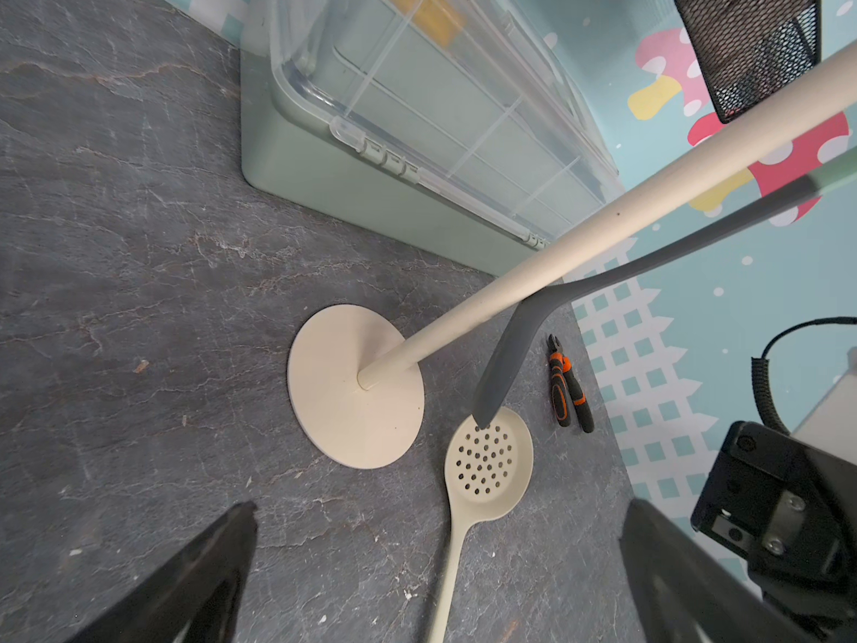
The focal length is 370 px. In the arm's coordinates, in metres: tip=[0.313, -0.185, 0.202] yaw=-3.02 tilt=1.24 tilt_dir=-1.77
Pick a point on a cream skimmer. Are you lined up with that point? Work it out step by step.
Cream skimmer: pixel (487, 459)
Where the gripper would land if it went straight down: (211, 572)
Offset right in the image ~ 0.222 m
Offset up in the image ~ 0.100 m
Image right, in the arm's axes = (cos(yaw), sin(yaw)) = (cos(-3.02), sin(-3.02)) = (-0.993, -0.121)
Image up, in the arm's axes = (-sin(yaw), cos(yaw)) = (0.121, -0.993)
Move = offset right * image right + offset up * image up = 0.222 * (-0.993, -0.121) + 0.100 * (0.121, -0.993) = (-0.208, -0.126) m
Target = tip + move = (0.313, -0.185) + (-0.208, -0.126) = (0.105, -0.311) m
Distance to move = sqrt((-0.208)**2 + (-0.126)**2) = 0.243 m
Lined up (within 0.02 m)? 0.243 >= 0.02, so no
